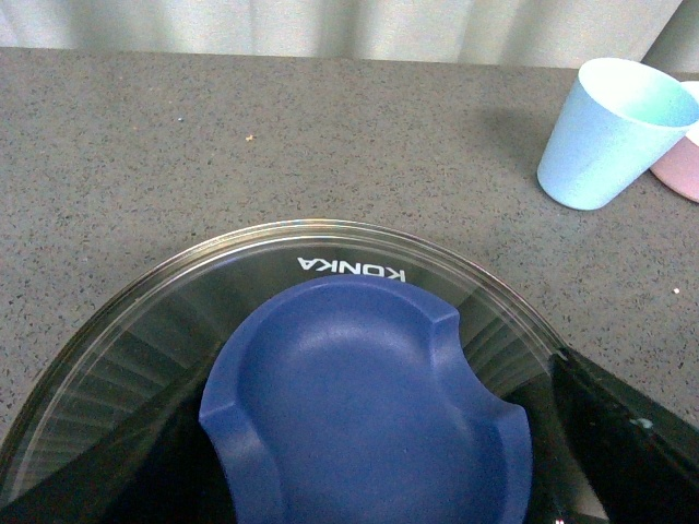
> depth from camera for the point at (481, 153)
Report lengths in cm.
Approx. 34.9 cm.
> The point at (433, 248) — depth, in cm?
Approx. 16.0 cm.
> Is the point at (156, 61) or is the point at (253, 504) the farther one from the camera?
The point at (156, 61).
> Camera distance of the point at (215, 141), in cm?
Approx. 31.9 cm.
> Is the point at (253, 127) set back farther from the camera than the point at (674, 433)?
Yes.
> How far does the point at (433, 248) sit from the point at (253, 127), in cm?
Approx. 22.7 cm.
